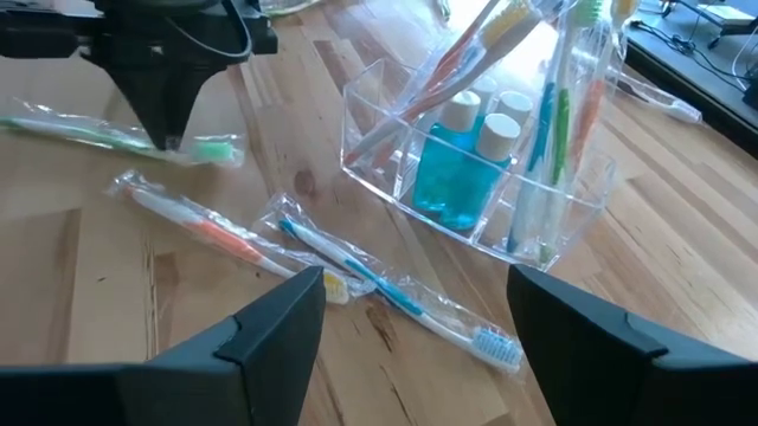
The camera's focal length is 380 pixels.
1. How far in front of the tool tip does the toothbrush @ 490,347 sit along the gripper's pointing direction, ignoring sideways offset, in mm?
Estimated 89 millimeters.
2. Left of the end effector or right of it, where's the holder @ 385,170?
I'm going with left.
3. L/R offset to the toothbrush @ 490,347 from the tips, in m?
0.052 meters to the right, more or less.
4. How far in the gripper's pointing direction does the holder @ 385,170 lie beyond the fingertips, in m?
Approx. 0.219 meters.
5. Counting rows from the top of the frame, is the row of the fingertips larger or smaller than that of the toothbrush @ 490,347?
The row number is smaller for the fingertips.
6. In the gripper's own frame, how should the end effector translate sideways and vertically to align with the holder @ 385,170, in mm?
Move the gripper 12 millimeters to the left and 25 millimeters down.
